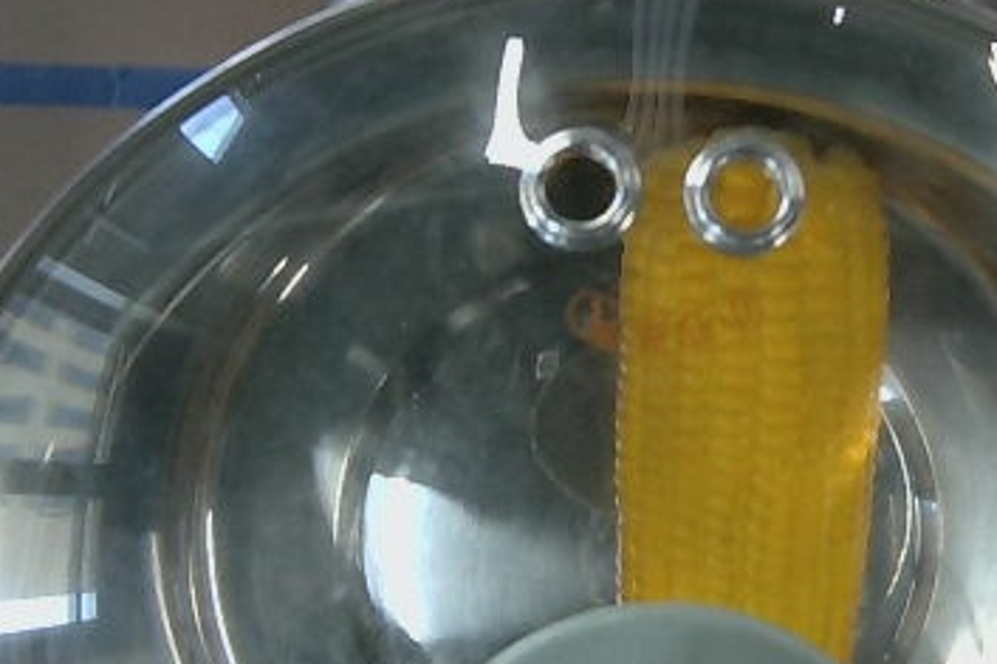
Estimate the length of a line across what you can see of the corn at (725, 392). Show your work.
Physical size ≈ 4.8 cm
Endpoints: (619, 385), (875, 404)
Apparent size = √((875 − 619)² + (404 − 385)²) = 257 px
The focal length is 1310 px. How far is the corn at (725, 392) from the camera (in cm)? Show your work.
Distance from the camera = focal length × physical size ÷ apparent size = 1310 × 4.8 ÷ 257 = 24.5 cm
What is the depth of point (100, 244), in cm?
19.3
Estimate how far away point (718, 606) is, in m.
0.244
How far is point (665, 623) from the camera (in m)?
0.167
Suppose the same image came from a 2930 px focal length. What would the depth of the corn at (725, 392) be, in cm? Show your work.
Distance from the camera = focal length × physical size ÷ apparent size = 2930 × 4.8 ÷ 257 = 54.7 cm
